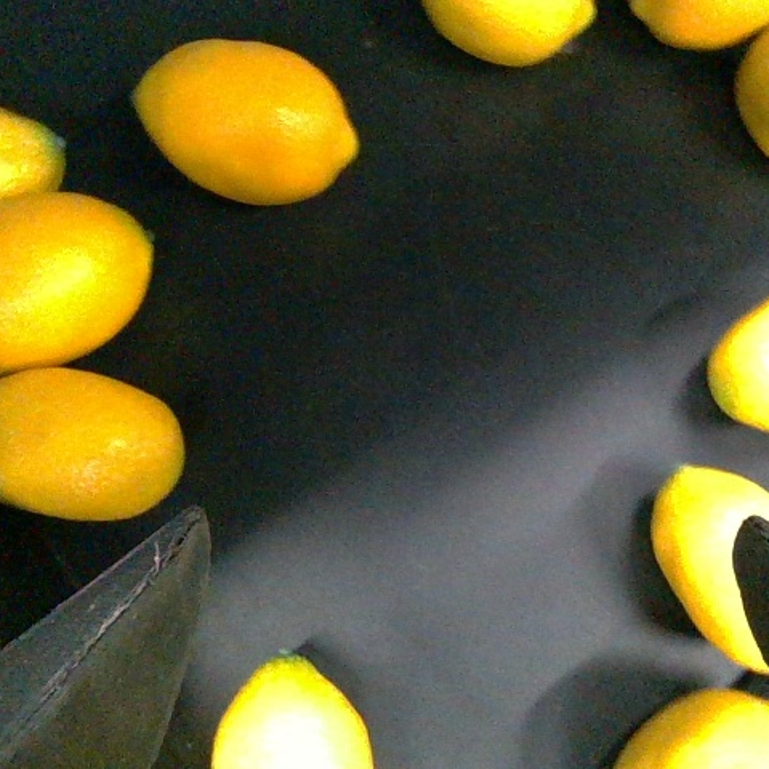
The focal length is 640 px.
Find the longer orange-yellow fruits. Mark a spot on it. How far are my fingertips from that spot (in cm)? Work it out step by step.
Where the fingertips would meet: pixel (468, 535), depth ≈ 10.0 cm
Longer orange-yellow fruits: pixel (32, 284), depth ≈ 21.9 cm
Ahead = object depth - fingertip depth = 21.9 - 10.0 = 11.9 cm
Right of the fingertips ≈ -14.1 cm
Down from the fingertips ≈ -6.0 cm
Distance = √(ahead² + right² + down²) = √(11.9² + (-14.1)² + (-6.0)²) = 19.4 cm
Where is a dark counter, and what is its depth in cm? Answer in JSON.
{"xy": [450, 273], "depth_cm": 29.9}
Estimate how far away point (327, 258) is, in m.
0.293
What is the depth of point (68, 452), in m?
0.213
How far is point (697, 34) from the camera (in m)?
0.317
